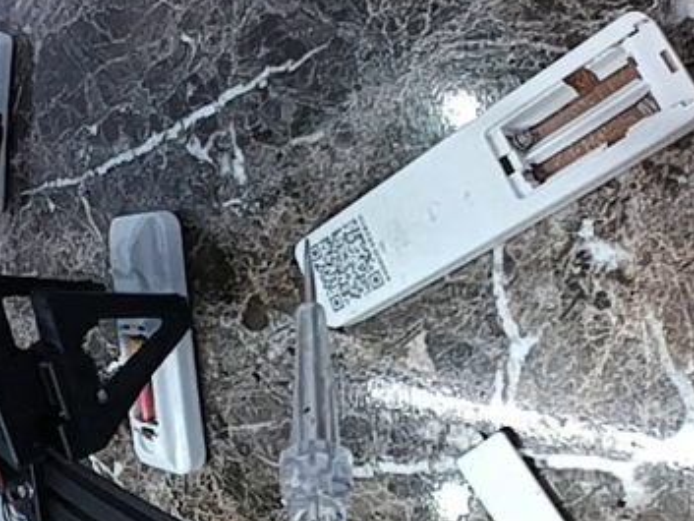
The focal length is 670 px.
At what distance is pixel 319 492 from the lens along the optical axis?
98 mm

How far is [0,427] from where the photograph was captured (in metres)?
0.23

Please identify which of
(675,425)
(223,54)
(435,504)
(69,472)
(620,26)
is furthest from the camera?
(69,472)

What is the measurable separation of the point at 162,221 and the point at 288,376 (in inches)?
3.99

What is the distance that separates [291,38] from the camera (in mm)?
267

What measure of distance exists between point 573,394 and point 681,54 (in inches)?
4.42

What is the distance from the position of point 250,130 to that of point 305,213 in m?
0.05

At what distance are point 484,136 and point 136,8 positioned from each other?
0.736 ft

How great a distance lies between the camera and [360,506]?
270 millimetres

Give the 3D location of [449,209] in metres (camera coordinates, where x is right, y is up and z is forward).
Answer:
(0.032, 0.016, 0.208)

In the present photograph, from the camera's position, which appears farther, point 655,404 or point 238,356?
point 238,356

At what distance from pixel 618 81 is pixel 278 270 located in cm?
16.0

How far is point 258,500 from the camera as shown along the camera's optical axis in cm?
30.9

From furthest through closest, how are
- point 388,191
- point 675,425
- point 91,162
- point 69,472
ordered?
point 69,472 > point 91,162 > point 388,191 > point 675,425

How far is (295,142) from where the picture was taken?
0.27 metres

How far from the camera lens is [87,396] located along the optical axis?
24.4 cm

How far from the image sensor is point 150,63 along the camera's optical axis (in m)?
0.33

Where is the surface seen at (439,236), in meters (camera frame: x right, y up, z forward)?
(0.029, 0.007, 0.211)

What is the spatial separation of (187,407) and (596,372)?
198 millimetres

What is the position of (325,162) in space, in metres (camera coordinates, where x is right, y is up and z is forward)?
(-0.008, 0.039, 0.263)

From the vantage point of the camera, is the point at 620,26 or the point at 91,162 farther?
the point at 91,162

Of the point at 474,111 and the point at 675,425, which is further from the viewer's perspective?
the point at 474,111

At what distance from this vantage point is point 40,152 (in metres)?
0.41
